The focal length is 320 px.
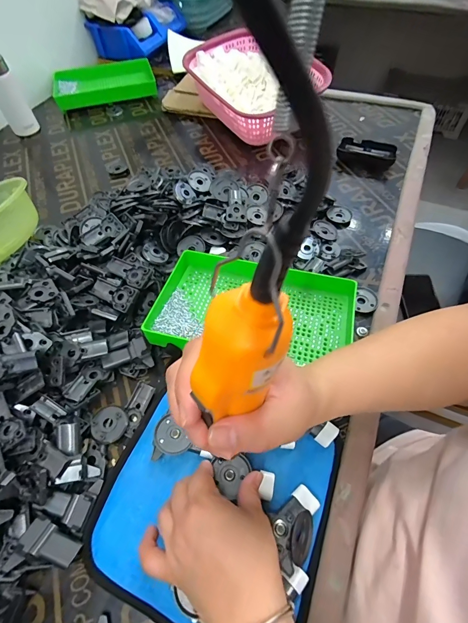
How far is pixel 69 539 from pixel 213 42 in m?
0.934

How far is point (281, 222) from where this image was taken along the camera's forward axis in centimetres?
52.2

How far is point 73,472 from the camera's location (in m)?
0.321

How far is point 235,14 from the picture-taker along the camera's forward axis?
1.063 metres

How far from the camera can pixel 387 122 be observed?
2.320 feet

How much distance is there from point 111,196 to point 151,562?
539 mm

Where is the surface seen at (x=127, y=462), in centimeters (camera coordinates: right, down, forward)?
(-11.3, 16.1, 34.1)

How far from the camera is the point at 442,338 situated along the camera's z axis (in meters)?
0.266

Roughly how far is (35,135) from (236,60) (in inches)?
19.20

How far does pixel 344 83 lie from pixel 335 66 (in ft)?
0.540

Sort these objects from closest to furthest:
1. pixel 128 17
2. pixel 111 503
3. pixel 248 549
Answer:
pixel 248 549, pixel 111 503, pixel 128 17

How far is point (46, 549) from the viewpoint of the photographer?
0.293 metres

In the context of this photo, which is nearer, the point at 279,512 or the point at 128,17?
the point at 279,512

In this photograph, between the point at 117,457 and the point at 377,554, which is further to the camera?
the point at 117,457

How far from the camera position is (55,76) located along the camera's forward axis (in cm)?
81.6

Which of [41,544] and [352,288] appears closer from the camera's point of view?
[41,544]

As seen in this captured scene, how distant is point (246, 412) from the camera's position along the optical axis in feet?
0.550

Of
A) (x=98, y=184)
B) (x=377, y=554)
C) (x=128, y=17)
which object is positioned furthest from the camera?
(x=128, y=17)

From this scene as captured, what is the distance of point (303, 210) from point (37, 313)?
1.377 ft

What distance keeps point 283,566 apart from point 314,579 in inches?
1.11

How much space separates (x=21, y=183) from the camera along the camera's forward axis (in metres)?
0.487

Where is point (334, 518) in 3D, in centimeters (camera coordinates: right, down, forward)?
(9.7, 20.0, 30.8)

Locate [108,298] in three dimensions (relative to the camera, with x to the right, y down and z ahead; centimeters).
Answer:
(-16.2, -1.7, 41.4)
